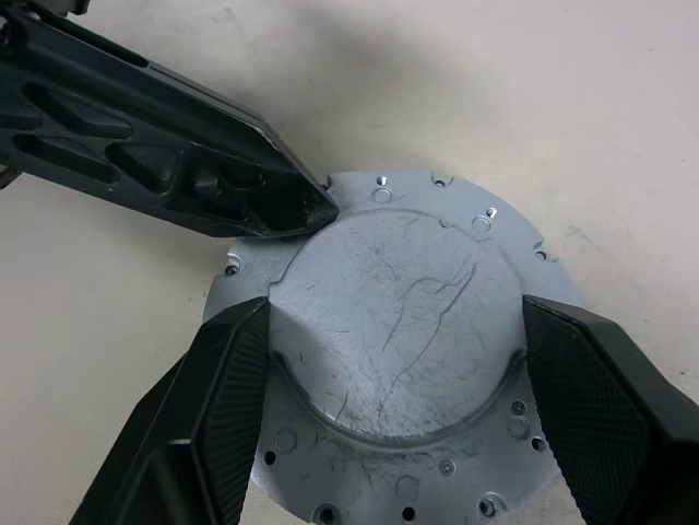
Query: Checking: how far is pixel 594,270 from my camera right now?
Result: About 14.7 centimetres
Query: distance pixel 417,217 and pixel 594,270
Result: About 8.1 centimetres
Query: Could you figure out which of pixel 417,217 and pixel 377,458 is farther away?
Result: Pixel 417,217
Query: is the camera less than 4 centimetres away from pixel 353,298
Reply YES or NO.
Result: NO
